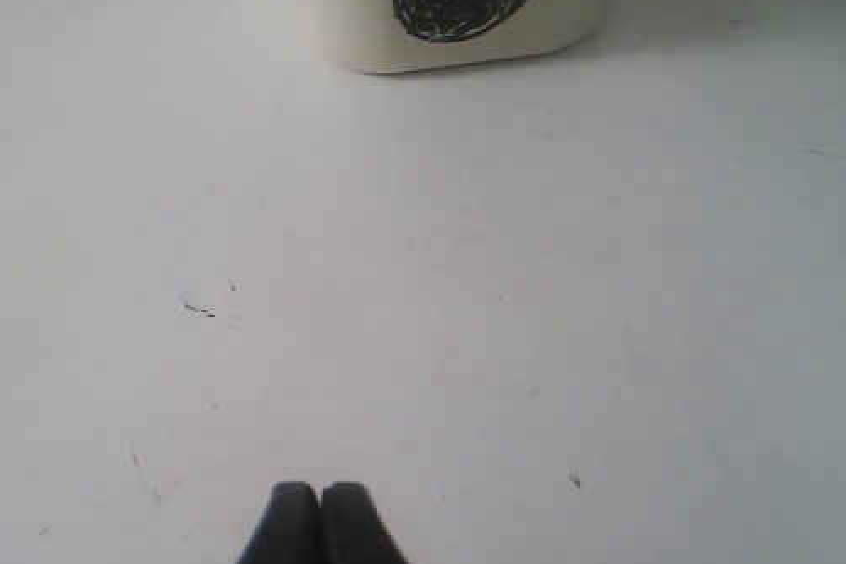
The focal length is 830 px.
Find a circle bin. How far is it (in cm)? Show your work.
Pixel: (454, 4)
Endpoints: (315, 12), (601, 12)
Size in the image = 601 - 315 = 286 px
Real size: about 12.2 cm
Depth = focal length * real size / size in the image = 830 * 12.2 / 286 = 35.4 cm
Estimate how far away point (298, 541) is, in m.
0.10
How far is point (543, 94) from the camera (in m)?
0.38
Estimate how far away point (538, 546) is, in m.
0.25
